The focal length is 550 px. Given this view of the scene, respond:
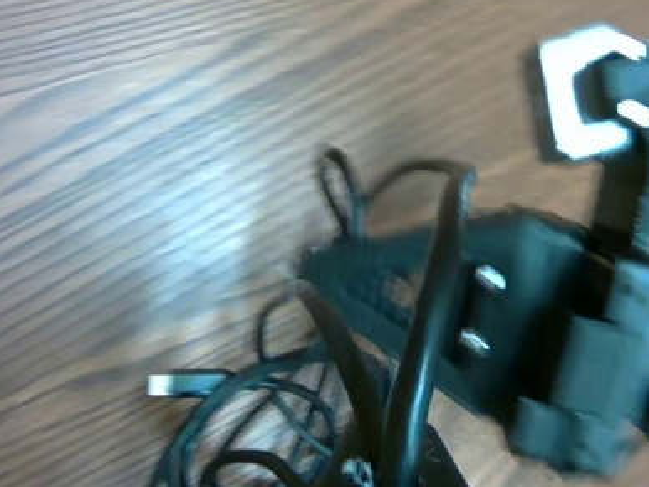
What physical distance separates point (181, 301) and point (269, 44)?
14.4 centimetres

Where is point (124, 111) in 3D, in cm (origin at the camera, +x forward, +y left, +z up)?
(27.9, 9.4, 6.3)

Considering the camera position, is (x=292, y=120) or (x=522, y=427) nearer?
(x=522, y=427)

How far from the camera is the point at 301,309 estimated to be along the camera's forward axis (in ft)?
0.97

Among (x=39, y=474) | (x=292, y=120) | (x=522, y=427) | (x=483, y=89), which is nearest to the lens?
(x=522, y=427)

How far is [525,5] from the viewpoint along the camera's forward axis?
0.36 metres

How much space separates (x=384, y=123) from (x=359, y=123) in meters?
0.02

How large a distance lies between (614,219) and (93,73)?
241 mm

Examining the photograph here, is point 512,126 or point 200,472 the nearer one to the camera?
point 200,472

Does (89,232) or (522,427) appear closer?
(522,427)

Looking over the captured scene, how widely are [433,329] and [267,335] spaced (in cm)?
21.5

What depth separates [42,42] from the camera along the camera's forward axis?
0.27 meters

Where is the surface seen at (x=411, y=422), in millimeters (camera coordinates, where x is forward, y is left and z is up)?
(76, -12, -25)

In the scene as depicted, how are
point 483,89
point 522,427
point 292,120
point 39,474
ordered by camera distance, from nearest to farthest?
point 522,427, point 39,474, point 292,120, point 483,89

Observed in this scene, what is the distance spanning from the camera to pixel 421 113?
32.9cm

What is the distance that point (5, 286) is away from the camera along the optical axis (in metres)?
0.26

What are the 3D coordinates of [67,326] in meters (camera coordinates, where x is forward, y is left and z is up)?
(0.263, 0.114, -0.038)

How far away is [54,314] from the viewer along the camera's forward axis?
0.860ft

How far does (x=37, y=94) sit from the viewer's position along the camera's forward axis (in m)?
0.27

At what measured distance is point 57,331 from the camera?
10.32 inches

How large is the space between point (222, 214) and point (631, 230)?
0.20 meters

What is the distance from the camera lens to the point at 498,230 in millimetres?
160

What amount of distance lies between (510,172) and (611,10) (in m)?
0.17
